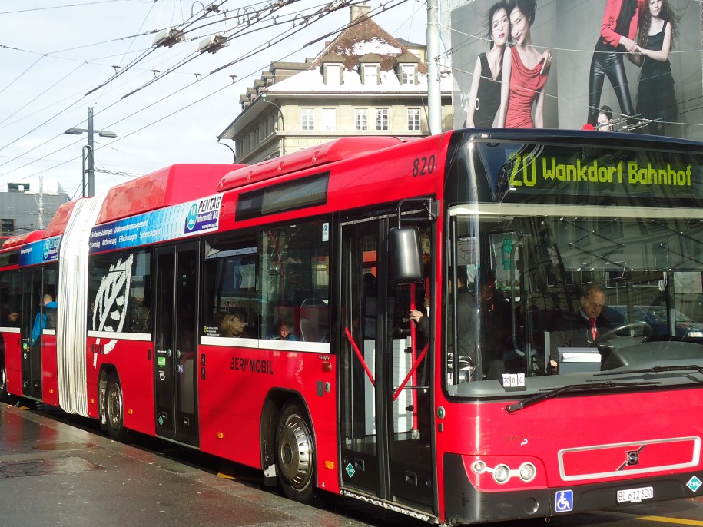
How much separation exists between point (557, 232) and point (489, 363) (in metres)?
0.97

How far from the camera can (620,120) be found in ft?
134

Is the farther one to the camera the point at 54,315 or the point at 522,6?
the point at 522,6

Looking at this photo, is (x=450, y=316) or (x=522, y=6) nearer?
(x=450, y=316)

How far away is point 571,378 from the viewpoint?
6.46m

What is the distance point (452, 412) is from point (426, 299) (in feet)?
2.64

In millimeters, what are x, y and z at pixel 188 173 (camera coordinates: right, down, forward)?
(-1906, -1056, 11947)

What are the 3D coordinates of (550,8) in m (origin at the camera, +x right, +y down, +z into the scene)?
(8.67, -11.10, 44.81)

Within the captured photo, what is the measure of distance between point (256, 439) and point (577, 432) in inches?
141

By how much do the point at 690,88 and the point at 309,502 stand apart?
32.9 m

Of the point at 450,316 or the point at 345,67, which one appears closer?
the point at 450,316

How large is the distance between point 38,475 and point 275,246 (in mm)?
3233

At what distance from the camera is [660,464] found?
22.1 ft

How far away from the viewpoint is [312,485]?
825cm

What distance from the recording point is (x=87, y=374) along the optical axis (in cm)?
1391

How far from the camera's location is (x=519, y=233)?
21.2 ft

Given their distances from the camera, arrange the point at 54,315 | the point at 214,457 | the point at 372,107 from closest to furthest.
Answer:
the point at 214,457 → the point at 54,315 → the point at 372,107

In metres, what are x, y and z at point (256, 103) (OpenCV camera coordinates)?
(-7.19, -12.08, 77.17)

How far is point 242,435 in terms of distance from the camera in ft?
31.0

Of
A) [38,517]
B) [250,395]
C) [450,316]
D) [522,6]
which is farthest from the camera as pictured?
[522,6]

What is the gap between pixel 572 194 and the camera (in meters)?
6.67

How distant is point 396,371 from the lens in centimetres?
712

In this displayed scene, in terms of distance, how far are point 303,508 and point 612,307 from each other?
115 inches
